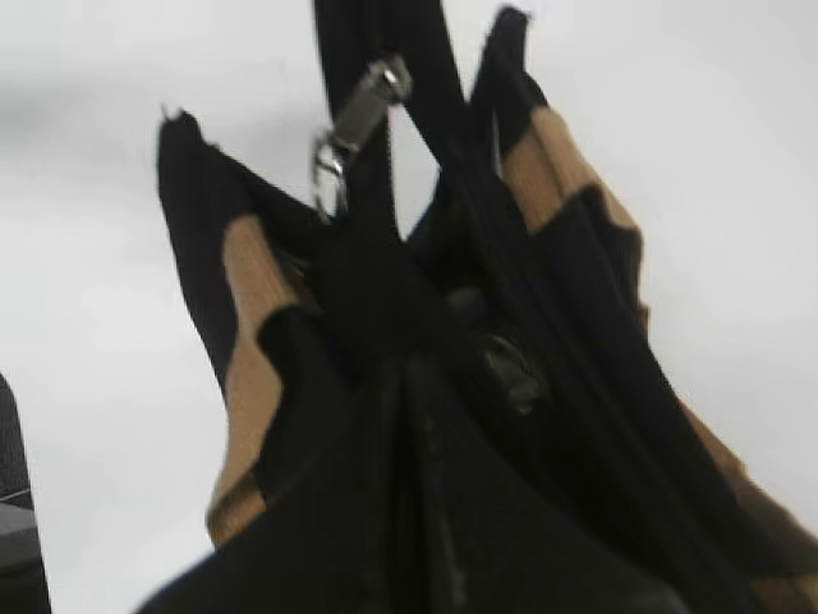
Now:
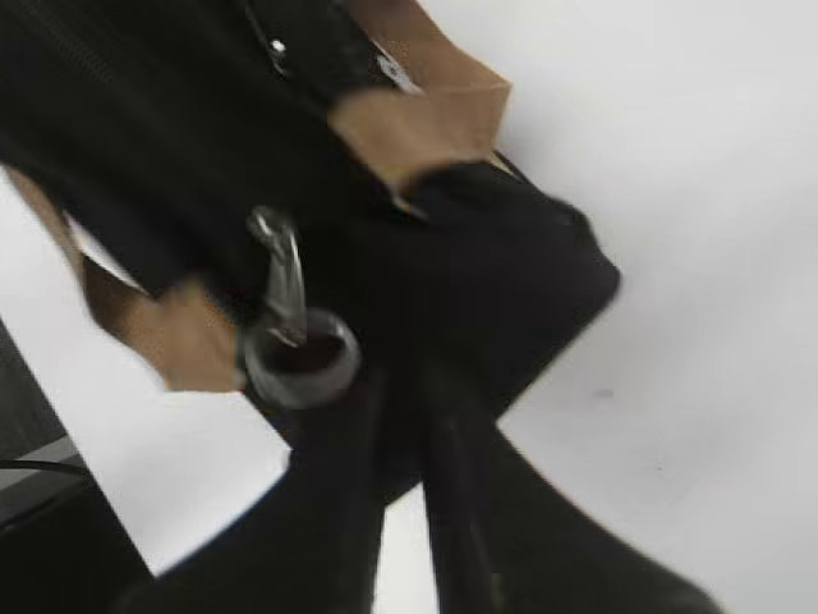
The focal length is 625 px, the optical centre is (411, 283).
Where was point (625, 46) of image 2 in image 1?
[781, 351]
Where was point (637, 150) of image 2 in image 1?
[772, 457]
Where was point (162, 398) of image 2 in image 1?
[173, 549]
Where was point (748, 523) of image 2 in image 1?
out of view
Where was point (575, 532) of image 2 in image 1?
on the gripper
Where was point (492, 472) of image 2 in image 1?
on the gripper
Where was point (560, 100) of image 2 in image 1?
[706, 378]
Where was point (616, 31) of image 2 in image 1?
[775, 333]
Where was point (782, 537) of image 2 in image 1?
out of view
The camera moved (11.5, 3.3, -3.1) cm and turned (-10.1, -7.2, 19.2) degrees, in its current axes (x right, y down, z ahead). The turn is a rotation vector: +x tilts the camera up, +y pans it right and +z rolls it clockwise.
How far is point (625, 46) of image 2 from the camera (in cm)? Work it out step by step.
Same point in image 1: (781, 351)
Lens distortion: small
With the camera's turn undone = (781, 351) rotated by (10.1, 7.2, -19.2) degrees = (884, 91)
Parallax in x = 884 − 625 = 259 px
Pixels from centre = 884 − 411 = 473 px
Depth = (focal length × move right − pixels from centre × move ahead) / parallax = (625 × 11.5 − 473 × (-3.1)) / 259 = (7187.5 − (-1466.3)) / 259 = 8653.8 / 259 = 33.4 cm
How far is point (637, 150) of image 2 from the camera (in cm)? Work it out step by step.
Same point in image 1: (772, 457)
Lens distortion: small
With the camera's turn undone = (772, 457) rotated by (10.1, 7.2, -19.2) degrees = (900, 205)
Parallax in x = 900 − 637 = 263 px
Pixels from centre = 900 − 411 = 489 px
Depth = (focal length × move right − pixels from centre × move ahead) / parallax = (625 × 11.5 − 489 × (-3.1)) / 263 = (7187.5 − (-1515.9)) / 263 = 8703.4 / 263 = 33.1 cm
